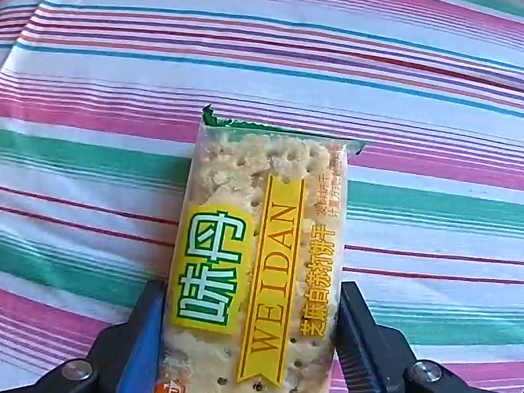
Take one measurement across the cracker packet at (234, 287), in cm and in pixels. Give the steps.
Physical size ≈ 4.6 cm
Edge pixels: (169, 277), (337, 303)
Size in pixels = √((337 - 169)² + (303 - 277)²) = 170 px
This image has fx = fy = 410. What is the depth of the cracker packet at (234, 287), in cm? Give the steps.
Depth = focal length × physical size / size in pixels = 410 × 4.6 / 170 = 11.1 cm
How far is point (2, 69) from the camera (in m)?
0.164
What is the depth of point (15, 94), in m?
0.159
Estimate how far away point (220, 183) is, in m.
0.120
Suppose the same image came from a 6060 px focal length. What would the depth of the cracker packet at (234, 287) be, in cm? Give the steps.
Depth = focal length × physical size / size in pixels = 6060 × 4.6 / 170 = 164.0 cm
